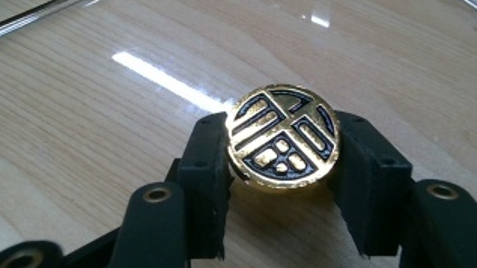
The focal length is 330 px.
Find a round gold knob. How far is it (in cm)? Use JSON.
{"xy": [280, 124], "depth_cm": 8.9}
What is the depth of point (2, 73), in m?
0.137
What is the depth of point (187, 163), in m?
0.073
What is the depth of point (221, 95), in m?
0.131
